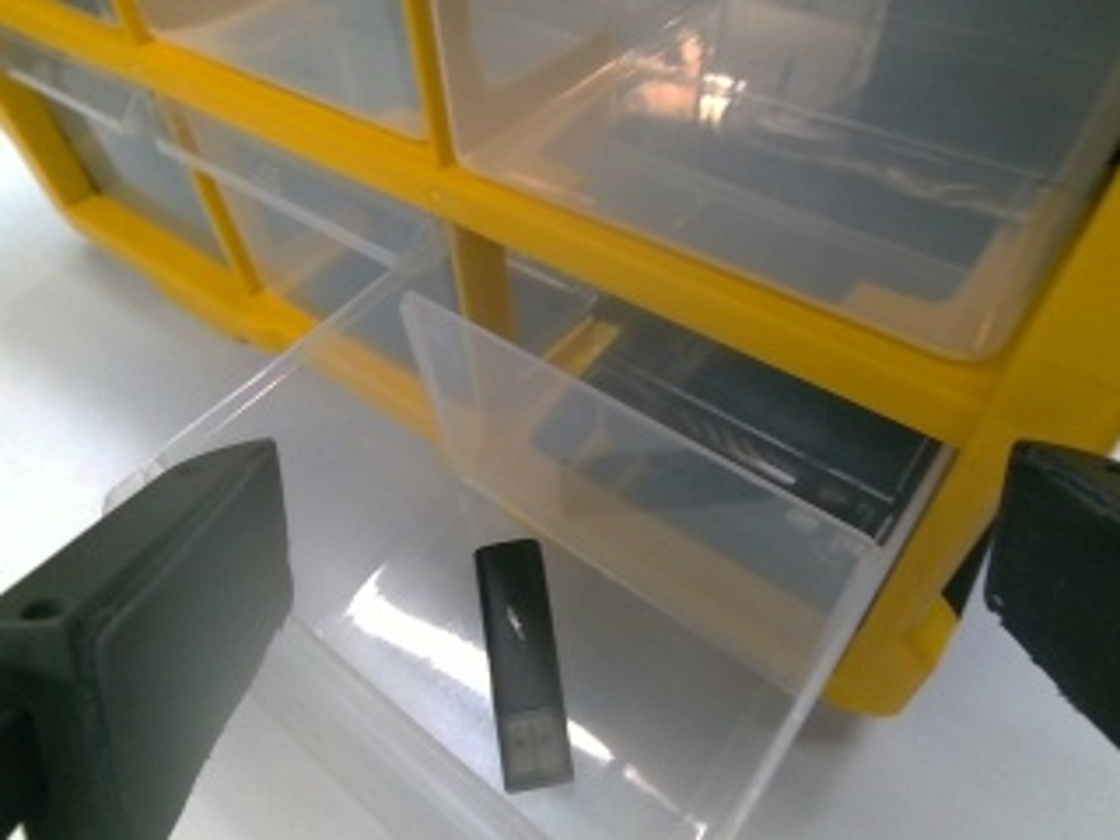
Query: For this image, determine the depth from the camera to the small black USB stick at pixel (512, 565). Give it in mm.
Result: About 200mm
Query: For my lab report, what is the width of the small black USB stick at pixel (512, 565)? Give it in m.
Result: About 0.015m
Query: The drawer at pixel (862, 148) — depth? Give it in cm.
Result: About 11.3cm
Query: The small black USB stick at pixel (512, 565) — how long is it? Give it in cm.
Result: About 5.9cm
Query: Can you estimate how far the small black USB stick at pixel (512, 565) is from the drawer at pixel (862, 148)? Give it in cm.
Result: About 13.1cm
